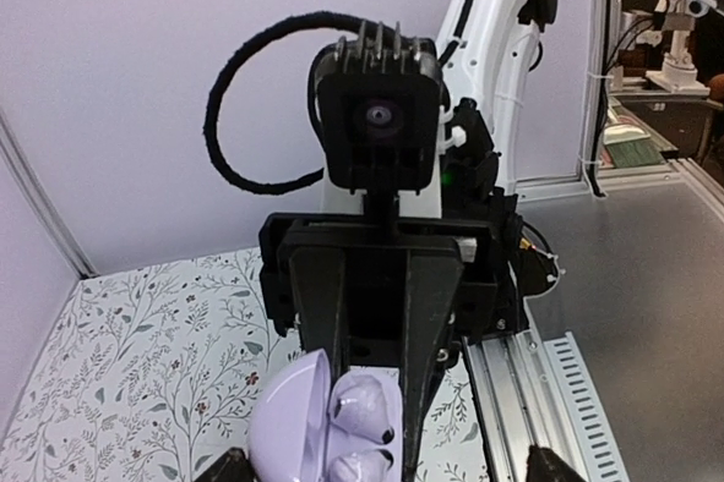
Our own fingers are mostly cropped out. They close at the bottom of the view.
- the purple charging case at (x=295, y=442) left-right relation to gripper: left
